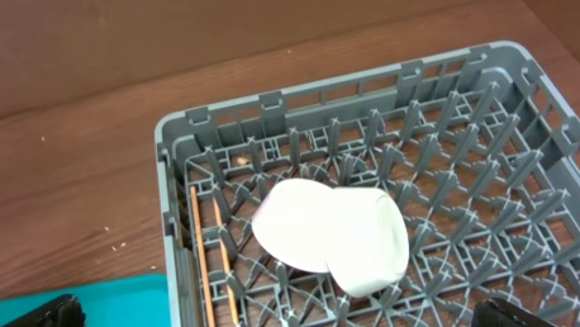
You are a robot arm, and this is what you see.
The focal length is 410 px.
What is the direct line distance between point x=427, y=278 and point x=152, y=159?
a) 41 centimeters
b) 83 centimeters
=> a) 41 centimeters
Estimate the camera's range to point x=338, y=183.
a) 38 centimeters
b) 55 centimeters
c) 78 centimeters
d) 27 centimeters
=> b) 55 centimeters
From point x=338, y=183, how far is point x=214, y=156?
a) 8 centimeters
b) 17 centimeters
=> b) 17 centimeters
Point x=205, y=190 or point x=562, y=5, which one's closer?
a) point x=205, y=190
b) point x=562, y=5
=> a) point x=205, y=190
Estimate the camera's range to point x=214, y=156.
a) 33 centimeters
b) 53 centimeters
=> b) 53 centimeters
